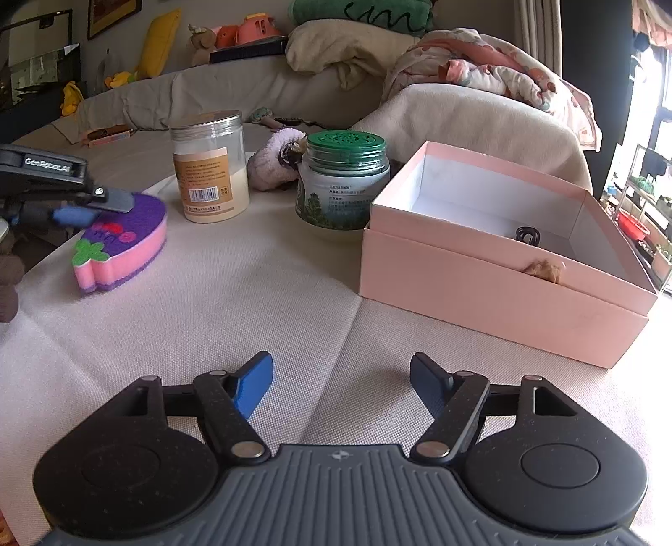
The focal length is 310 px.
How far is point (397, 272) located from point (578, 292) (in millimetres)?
112

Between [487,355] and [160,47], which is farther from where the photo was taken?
[160,47]

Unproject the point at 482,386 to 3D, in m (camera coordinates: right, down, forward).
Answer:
(0.042, 0.030, 0.083)

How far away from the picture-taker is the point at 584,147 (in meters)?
0.463

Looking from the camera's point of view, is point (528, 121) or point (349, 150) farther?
point (528, 121)

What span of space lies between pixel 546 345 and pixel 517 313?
36 millimetres

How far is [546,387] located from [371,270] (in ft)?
0.435

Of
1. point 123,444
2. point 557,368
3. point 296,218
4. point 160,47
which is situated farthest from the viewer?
point 160,47

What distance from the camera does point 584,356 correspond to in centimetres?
16.1

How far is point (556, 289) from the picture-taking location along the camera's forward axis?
0.148 meters

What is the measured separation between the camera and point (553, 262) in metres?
0.143

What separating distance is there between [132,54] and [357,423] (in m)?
2.176

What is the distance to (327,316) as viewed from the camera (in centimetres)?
19.7

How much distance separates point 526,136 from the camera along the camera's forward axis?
31.2 cm

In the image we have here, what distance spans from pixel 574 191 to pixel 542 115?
13.1 centimetres

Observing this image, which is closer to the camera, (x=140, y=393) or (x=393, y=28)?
(x=140, y=393)

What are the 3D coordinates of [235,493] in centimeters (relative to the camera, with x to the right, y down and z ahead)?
(-1.8, 3.6, 4.3)

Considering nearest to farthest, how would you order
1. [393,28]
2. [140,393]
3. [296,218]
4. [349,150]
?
[140,393] → [349,150] → [296,218] → [393,28]

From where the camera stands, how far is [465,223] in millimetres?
302

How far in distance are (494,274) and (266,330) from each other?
138mm

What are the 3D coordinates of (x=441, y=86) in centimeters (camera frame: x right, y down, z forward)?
(13.6, -26.9, 34.5)

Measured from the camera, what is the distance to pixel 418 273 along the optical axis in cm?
18.3

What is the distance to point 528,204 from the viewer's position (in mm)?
298
